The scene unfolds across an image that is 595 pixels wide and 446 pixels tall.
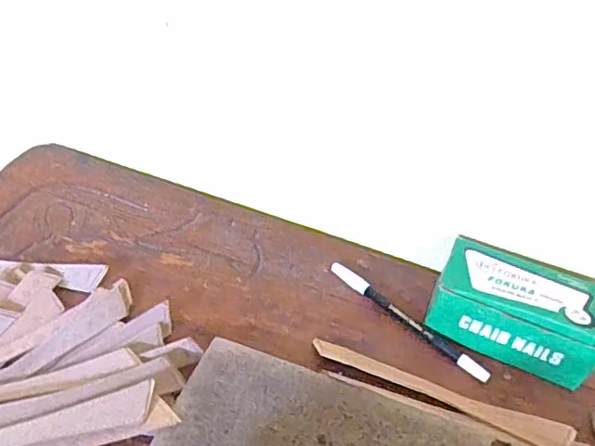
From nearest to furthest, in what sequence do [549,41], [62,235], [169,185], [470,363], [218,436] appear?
[218,436]
[470,363]
[62,235]
[169,185]
[549,41]

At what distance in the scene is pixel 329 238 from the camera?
0.515 m

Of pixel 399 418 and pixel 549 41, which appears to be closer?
pixel 399 418

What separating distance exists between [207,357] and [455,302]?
0.189m

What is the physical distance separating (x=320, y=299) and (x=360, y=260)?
0.206ft

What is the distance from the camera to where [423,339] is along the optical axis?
42.6 cm

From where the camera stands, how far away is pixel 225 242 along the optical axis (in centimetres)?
49.2

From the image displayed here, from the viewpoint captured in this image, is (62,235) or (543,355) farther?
(62,235)

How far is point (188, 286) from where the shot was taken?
1.458 ft

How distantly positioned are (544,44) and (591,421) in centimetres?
70.3

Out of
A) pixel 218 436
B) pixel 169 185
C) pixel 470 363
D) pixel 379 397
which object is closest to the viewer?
pixel 218 436

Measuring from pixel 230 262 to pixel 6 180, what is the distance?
244 millimetres

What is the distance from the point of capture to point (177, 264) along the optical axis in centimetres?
46.3

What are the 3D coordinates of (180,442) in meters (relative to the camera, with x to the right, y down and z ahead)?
(-0.072, 0.136, 0.331)

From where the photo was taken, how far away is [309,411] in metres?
0.357

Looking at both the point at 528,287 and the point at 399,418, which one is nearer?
the point at 399,418

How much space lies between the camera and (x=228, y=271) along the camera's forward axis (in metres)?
0.465

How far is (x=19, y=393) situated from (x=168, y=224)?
8.01 inches

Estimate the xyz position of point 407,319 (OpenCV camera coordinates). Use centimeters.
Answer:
(8.8, 7.7, 43.8)

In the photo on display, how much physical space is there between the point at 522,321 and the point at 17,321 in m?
0.369

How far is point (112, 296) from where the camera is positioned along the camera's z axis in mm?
417

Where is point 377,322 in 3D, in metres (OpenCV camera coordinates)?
(0.063, 0.079, 0.434)

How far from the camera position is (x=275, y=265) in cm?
47.7
